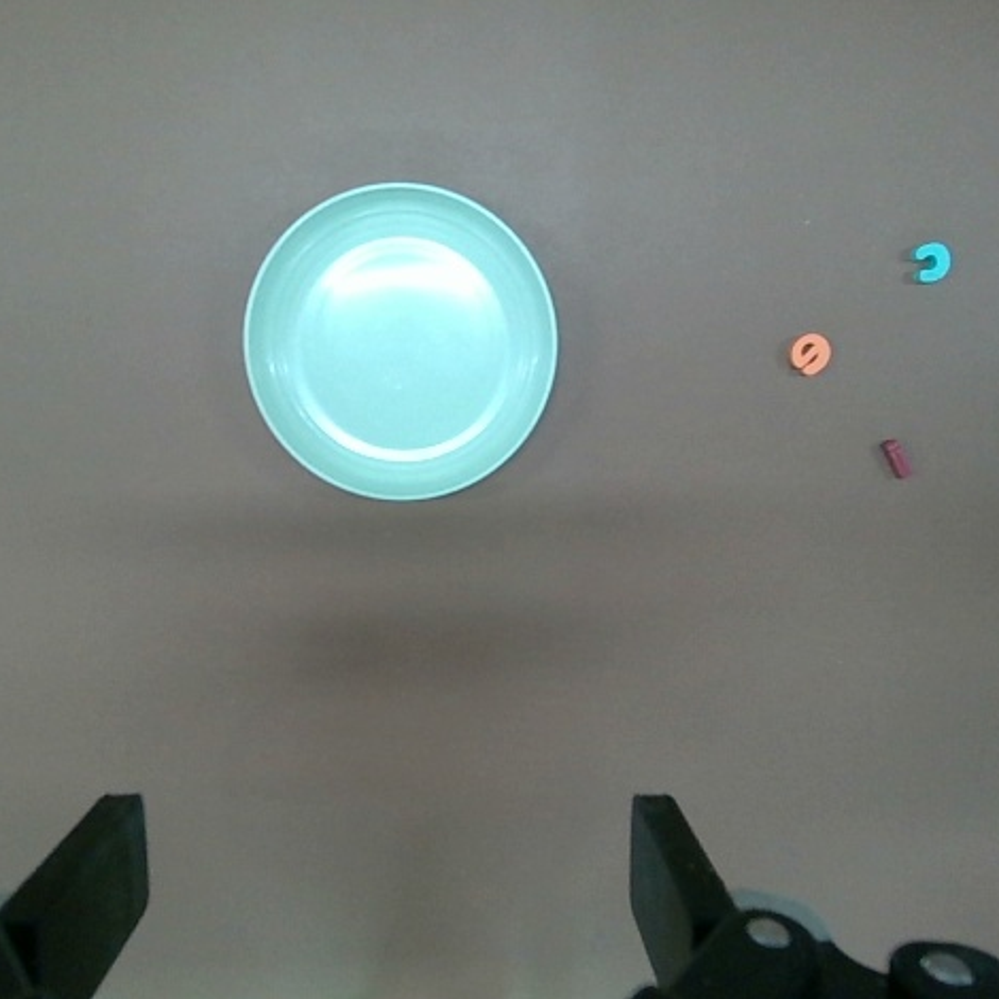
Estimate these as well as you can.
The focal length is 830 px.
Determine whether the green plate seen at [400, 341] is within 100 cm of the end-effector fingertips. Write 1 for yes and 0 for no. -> 1
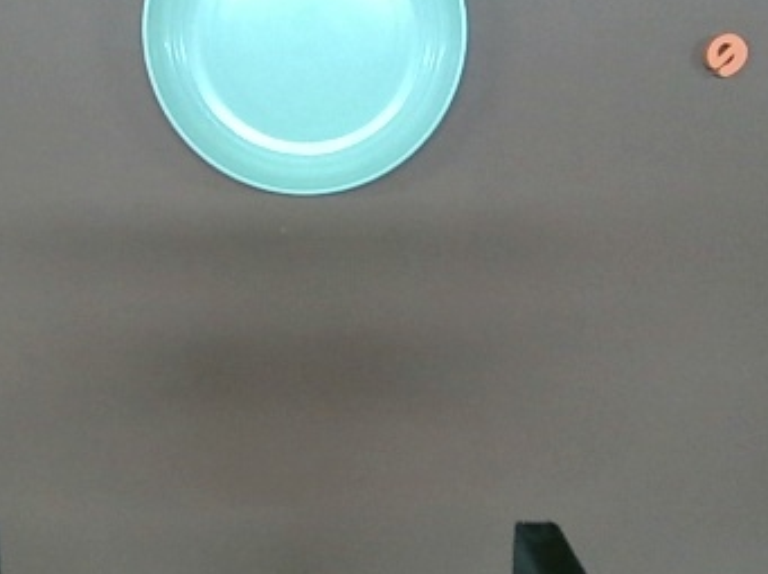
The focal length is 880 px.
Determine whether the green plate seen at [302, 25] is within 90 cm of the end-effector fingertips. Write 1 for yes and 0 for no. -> 1
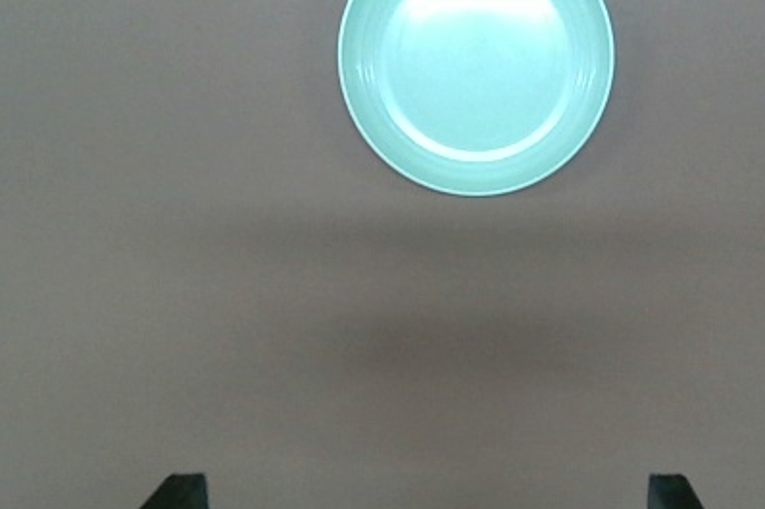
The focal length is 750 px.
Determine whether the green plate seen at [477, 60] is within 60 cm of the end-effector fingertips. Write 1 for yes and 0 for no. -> 1
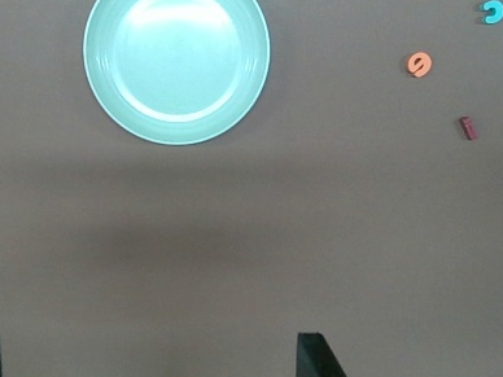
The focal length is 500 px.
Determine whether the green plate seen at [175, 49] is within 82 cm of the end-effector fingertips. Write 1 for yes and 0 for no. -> 1
